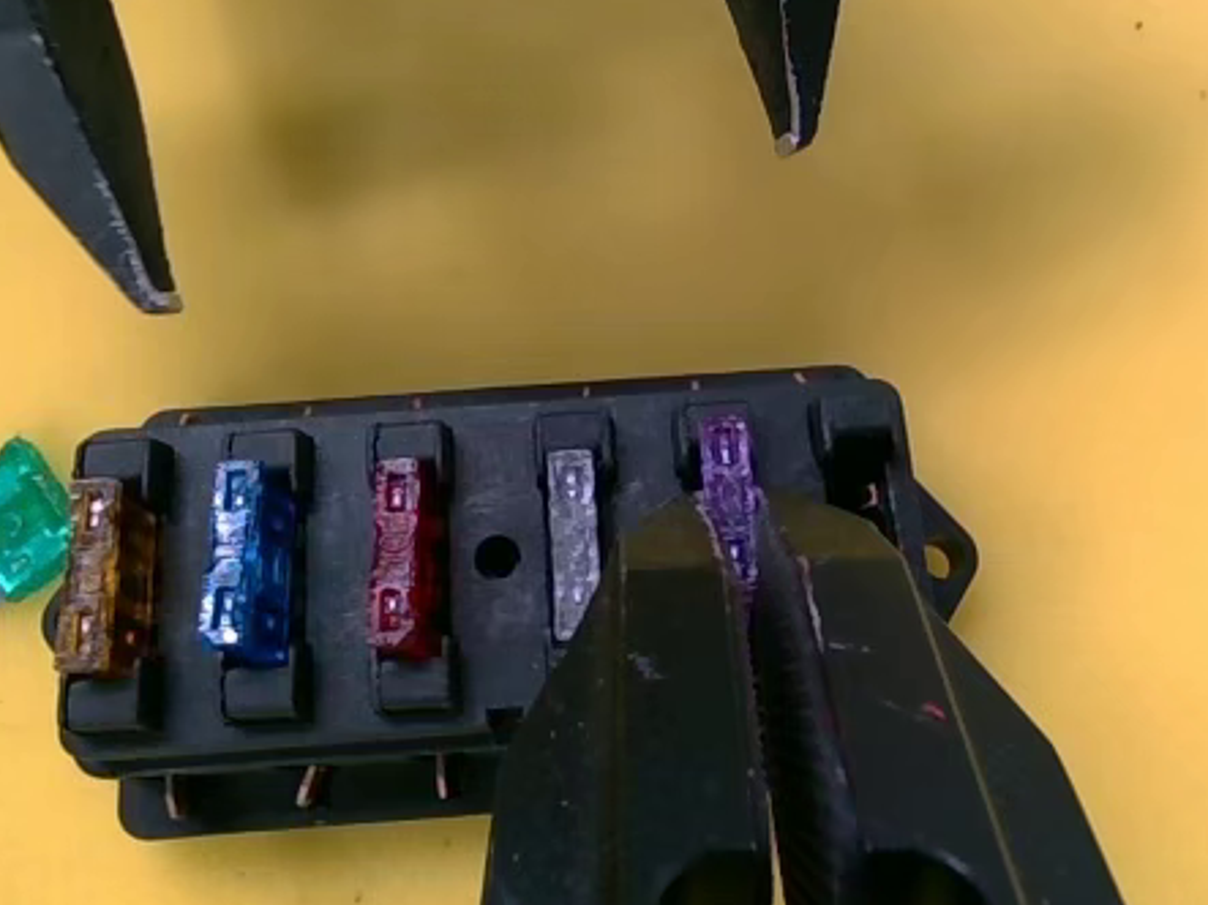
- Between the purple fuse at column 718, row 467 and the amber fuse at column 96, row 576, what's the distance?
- Around 6.1 centimetres.
